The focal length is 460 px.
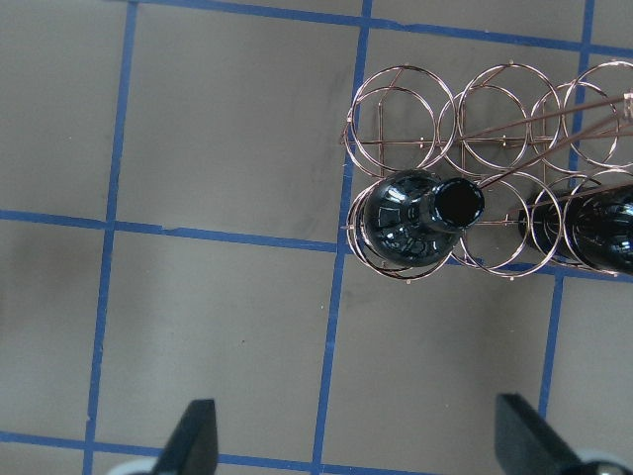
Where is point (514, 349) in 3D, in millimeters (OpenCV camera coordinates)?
(206, 123, 489)

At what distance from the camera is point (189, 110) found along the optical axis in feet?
1.560

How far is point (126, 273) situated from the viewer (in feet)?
1.577

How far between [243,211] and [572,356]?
1.260ft

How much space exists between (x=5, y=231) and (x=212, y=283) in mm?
224

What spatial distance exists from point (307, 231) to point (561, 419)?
34.2 cm

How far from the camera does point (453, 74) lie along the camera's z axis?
0.479 m

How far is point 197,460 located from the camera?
12.2 cm

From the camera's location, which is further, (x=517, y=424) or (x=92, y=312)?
(x=92, y=312)

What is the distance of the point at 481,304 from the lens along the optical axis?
1.597 ft

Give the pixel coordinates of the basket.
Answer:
(464, 108)

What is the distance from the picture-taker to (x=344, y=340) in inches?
19.13

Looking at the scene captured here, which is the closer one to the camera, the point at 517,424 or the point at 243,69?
the point at 517,424

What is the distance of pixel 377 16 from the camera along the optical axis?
1.557ft

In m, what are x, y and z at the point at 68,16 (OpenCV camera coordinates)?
(-0.263, -0.226, 0.470)

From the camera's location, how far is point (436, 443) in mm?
492

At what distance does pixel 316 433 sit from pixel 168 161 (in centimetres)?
32.8

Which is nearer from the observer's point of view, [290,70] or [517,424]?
[517,424]
